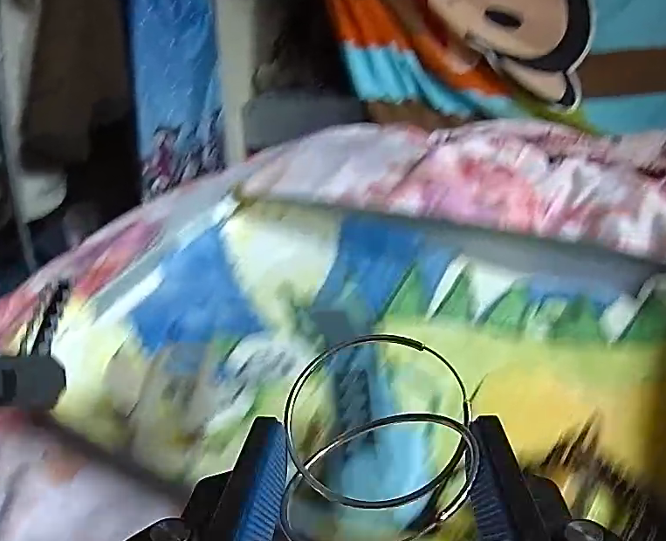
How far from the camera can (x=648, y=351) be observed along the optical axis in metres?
0.263

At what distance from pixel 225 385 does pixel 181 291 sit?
102mm

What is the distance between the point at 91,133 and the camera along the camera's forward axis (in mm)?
1018

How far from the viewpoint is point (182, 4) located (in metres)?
1.088

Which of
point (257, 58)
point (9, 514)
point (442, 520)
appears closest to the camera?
point (442, 520)

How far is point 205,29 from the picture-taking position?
3.796ft

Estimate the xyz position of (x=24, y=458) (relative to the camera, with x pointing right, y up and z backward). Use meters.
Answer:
(-0.170, -0.099, -0.244)

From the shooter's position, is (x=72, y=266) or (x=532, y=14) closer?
(x=72, y=266)

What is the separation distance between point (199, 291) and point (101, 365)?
96 millimetres

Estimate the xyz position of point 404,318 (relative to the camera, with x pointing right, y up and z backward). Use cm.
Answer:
(4.5, -3.0, -33.2)

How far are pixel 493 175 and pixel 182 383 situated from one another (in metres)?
0.447

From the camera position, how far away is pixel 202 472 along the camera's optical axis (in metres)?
0.233

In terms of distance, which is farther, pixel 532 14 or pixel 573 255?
pixel 532 14

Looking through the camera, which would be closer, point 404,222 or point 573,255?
point 573,255

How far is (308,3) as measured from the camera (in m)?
1.410

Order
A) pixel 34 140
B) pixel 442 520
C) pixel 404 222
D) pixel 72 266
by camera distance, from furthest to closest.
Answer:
pixel 34 140 → pixel 72 266 → pixel 404 222 → pixel 442 520

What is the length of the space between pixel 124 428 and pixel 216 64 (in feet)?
3.837

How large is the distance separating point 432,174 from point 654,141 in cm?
90.7

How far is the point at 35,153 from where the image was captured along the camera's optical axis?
36.50 inches

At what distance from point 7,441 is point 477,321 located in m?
0.291

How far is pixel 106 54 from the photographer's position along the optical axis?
99.9cm

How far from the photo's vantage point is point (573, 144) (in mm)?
1086

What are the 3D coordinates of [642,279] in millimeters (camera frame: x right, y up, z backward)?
(203, -4, -310)
